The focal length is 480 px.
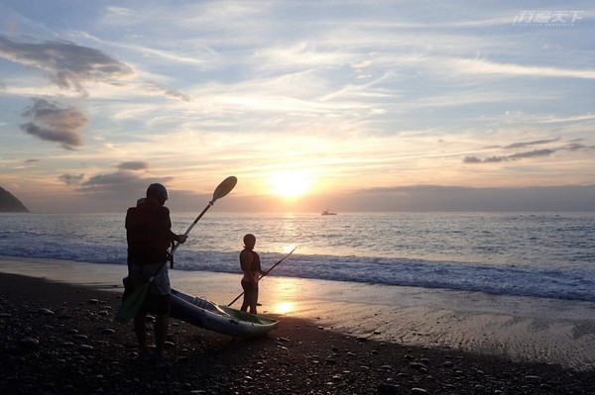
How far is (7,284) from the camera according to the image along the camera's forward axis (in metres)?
13.4

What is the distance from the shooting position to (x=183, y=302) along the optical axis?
6.86 meters

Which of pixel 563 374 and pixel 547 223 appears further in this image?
pixel 547 223

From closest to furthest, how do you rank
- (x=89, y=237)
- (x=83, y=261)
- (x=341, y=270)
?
(x=341, y=270) < (x=83, y=261) < (x=89, y=237)

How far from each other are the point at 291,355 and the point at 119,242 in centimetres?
3331

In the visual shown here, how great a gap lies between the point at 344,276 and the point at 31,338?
40.1 ft

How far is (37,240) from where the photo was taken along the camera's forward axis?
3559cm

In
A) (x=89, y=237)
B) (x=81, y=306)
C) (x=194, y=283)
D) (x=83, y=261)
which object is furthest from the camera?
(x=89, y=237)

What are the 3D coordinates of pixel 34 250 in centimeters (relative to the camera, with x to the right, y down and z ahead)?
(-1410, 287, 2561)

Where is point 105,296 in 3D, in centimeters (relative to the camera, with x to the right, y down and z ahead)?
(-470, 243, 1172)

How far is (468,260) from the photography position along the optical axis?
966 inches

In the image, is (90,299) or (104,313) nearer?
(104,313)

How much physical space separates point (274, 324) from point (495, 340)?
3.84m

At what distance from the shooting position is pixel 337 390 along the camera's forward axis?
534 cm

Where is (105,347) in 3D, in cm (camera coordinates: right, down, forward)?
(-258, 203, 644)

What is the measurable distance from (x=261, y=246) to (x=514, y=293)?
23.5 meters

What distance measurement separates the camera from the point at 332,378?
5777 millimetres

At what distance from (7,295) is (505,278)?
49.9 ft

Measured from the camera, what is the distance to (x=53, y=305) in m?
10.1

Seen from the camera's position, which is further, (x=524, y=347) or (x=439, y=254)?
(x=439, y=254)

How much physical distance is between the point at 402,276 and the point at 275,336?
10.1 meters

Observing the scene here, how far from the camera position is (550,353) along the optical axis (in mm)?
7430

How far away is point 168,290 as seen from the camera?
19.3ft
